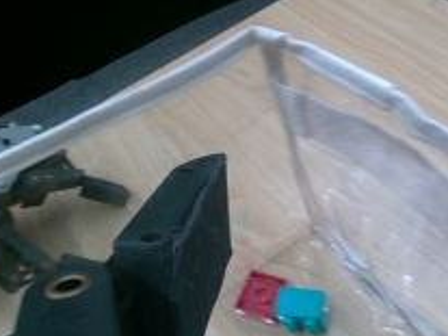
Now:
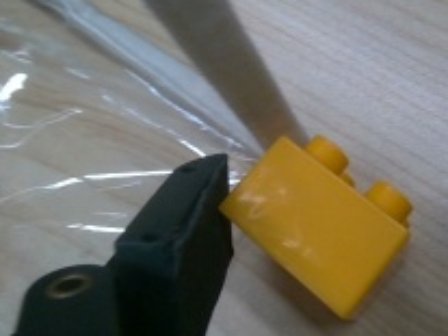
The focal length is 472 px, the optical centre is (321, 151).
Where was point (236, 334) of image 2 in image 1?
out of view
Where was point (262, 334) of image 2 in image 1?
out of view
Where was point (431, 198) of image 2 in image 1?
out of view
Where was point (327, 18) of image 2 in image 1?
out of view
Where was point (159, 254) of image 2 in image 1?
on the gripper
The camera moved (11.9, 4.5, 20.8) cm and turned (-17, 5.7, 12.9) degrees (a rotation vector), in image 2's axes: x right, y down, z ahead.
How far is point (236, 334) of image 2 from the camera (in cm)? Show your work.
In image 1: out of view, so can't triangulate
Depth by eye ≈ 11.1 cm
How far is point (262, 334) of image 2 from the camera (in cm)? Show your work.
In image 1: out of view, so can't triangulate
Depth by eye ≈ 11.0 cm
